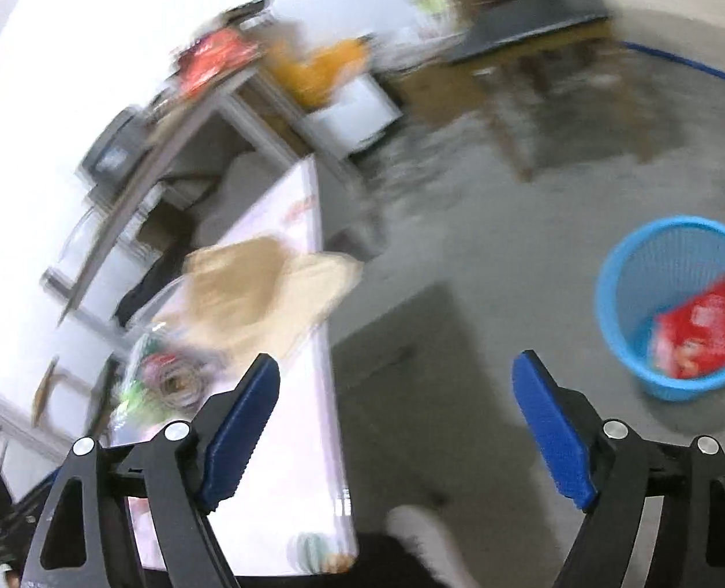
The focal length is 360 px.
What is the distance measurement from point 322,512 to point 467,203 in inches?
37.04

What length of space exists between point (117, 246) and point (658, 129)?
232.3 cm

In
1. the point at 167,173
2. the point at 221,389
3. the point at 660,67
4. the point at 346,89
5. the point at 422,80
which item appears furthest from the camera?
the point at 167,173

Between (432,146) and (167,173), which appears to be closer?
(432,146)

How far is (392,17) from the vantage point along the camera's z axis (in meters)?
1.54

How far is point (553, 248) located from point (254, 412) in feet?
2.54

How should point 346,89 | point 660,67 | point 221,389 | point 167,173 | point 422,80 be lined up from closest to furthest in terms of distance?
point 221,389 → point 660,67 → point 422,80 → point 346,89 → point 167,173

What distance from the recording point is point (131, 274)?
1.66 meters

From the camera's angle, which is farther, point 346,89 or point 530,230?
point 346,89

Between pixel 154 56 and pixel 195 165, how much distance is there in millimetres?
776

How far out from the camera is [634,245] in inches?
14.75

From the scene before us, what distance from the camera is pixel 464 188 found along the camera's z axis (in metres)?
1.01

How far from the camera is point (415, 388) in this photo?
768 millimetres

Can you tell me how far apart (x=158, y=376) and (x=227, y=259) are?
0.15m

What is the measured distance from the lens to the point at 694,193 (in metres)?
0.49

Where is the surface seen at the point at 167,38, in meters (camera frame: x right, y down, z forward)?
(-1.172, -1.407, 1.404)

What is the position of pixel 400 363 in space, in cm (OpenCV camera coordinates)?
(8.8, 16.6, 83.5)

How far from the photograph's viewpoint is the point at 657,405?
0.41 metres

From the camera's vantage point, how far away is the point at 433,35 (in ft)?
3.71

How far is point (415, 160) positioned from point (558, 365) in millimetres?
983

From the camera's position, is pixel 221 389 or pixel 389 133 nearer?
pixel 221 389

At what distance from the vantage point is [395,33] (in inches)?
60.50

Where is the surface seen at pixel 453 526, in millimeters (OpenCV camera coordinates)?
(155, 436, 541)
